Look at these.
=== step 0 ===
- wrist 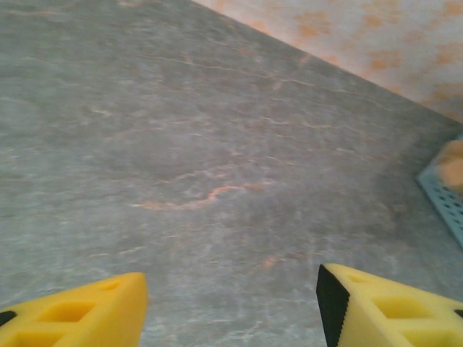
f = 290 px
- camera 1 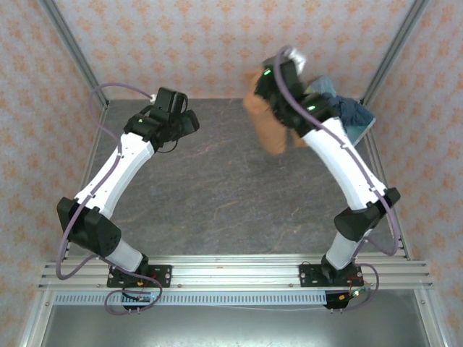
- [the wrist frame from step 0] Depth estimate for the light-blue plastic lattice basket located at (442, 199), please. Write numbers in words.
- Forty-six centimetres.
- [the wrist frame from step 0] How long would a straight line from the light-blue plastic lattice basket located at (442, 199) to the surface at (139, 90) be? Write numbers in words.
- Forty-nine centimetres.
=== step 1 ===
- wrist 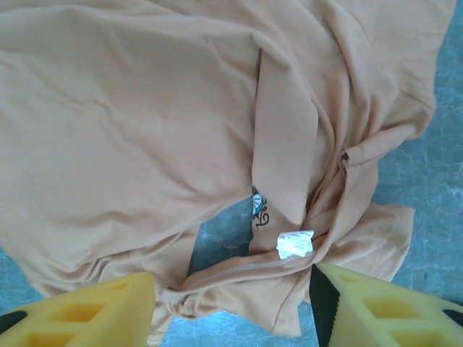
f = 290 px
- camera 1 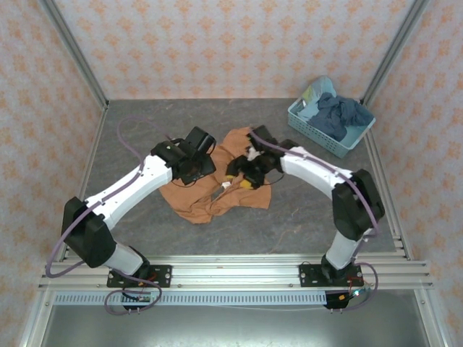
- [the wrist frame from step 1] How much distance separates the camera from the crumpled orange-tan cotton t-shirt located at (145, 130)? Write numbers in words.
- Twenty-three centimetres.
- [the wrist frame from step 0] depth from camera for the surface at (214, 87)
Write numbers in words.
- Forty centimetres.
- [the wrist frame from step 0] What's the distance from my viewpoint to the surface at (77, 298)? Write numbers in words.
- Eight centimetres.
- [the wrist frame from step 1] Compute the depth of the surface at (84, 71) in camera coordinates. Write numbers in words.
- Twenty-two centimetres.
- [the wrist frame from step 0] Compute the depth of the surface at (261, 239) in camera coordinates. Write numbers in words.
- Thirty-seven centimetres.
